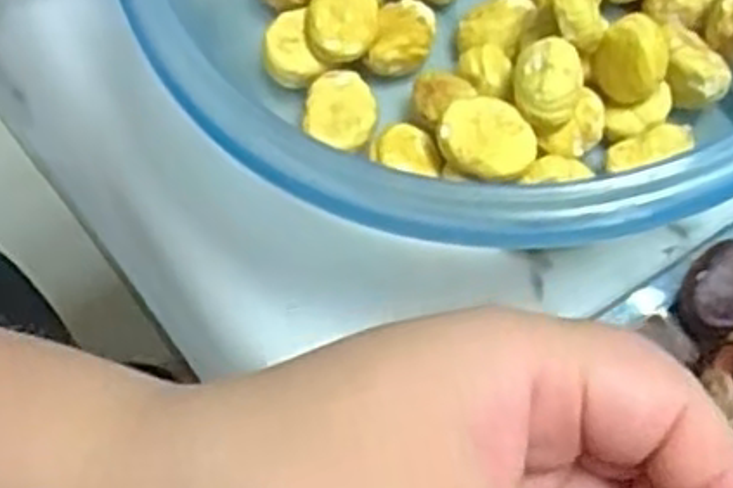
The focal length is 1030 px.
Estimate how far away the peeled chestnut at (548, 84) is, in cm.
30.7
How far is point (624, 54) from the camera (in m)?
0.304
